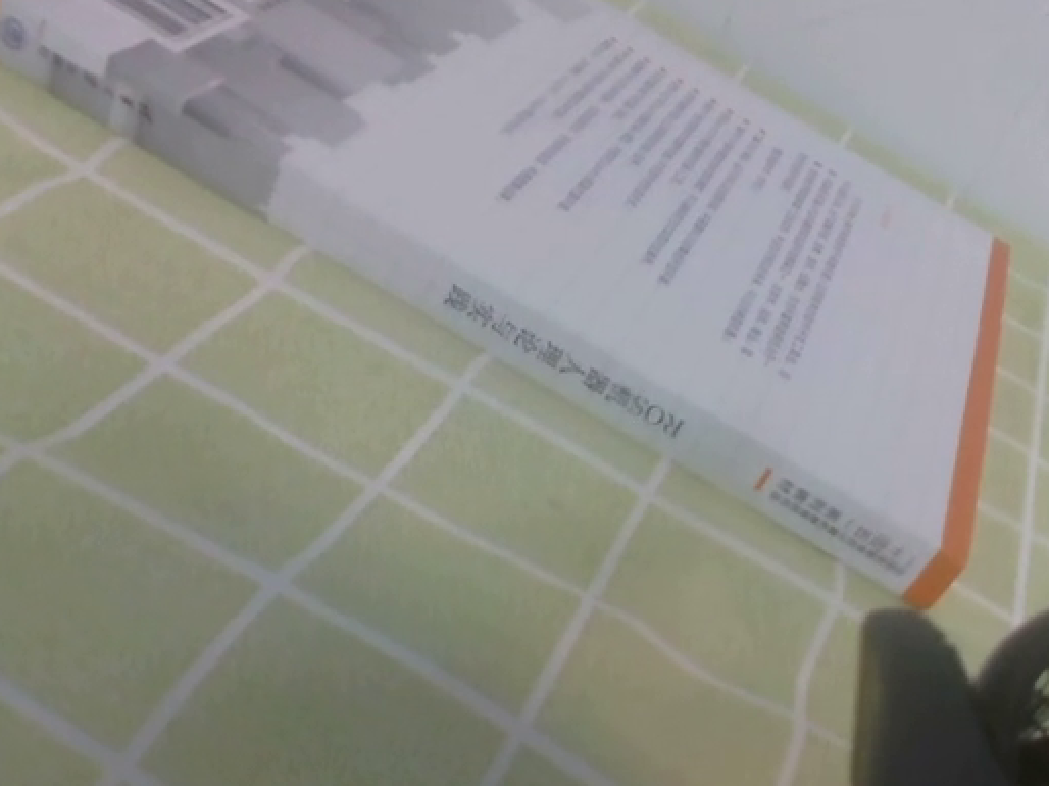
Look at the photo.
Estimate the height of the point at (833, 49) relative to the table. Approx. 20 mm
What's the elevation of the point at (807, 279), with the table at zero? Approx. 16 mm
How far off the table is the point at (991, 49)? Approx. 49 mm
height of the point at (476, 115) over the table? Approx. 16 mm
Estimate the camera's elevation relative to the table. Approx. 168 mm
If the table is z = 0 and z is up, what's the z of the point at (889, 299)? Approx. 17 mm
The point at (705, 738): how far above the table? Approx. 0 mm
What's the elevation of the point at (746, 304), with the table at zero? Approx. 16 mm
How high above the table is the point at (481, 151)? Approx. 16 mm
